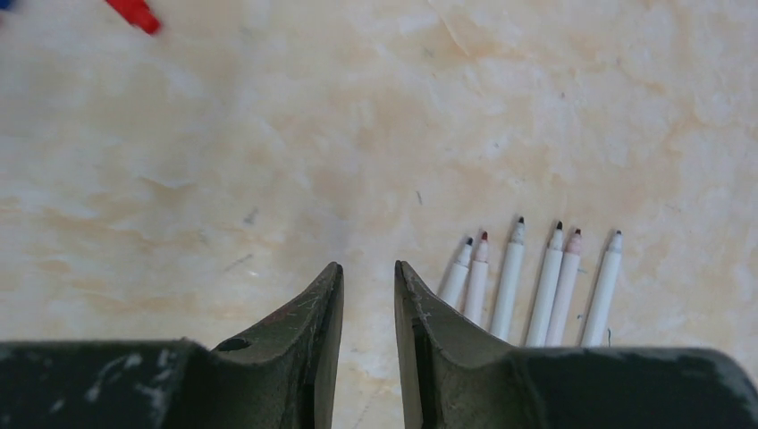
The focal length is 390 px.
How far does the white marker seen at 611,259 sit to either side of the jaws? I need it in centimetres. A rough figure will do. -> right by 14
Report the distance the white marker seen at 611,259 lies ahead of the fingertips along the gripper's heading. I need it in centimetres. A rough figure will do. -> 5
